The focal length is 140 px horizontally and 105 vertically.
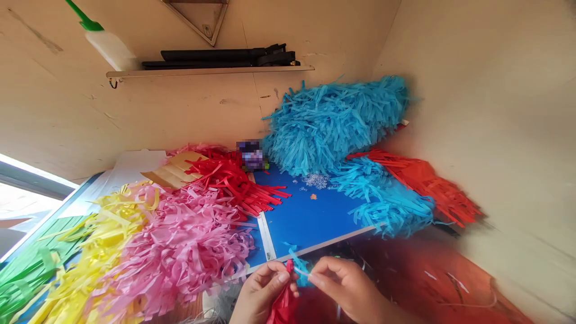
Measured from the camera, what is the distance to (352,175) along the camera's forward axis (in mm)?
530

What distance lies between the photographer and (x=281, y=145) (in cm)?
57.4

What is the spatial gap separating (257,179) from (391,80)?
65.0 centimetres

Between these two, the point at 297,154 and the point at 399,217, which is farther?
the point at 297,154

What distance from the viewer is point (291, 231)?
0.38m

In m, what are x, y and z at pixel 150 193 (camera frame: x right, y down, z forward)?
(-0.401, 0.118, 0.403)

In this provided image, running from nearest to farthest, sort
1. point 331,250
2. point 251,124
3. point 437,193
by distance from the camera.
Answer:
point 331,250, point 437,193, point 251,124

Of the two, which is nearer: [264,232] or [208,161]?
[264,232]

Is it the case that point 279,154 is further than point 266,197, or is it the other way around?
point 279,154

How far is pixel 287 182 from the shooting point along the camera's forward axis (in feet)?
1.71

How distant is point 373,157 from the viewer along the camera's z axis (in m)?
0.59

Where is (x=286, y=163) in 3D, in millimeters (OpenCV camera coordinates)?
(-20, 9, 568)

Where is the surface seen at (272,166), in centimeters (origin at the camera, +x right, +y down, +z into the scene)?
(-8.0, 2.8, 59.6)

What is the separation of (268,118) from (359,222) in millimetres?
602

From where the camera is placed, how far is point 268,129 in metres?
0.65

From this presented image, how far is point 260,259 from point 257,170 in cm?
35.5

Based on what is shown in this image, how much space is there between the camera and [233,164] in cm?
51.7

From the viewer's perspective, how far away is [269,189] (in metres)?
0.49

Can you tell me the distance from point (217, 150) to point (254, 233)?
1.544ft

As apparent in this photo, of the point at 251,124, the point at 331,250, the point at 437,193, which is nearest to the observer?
the point at 331,250

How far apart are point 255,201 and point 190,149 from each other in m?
0.42

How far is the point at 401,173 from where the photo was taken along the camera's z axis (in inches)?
20.14

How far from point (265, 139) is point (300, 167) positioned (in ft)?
0.81
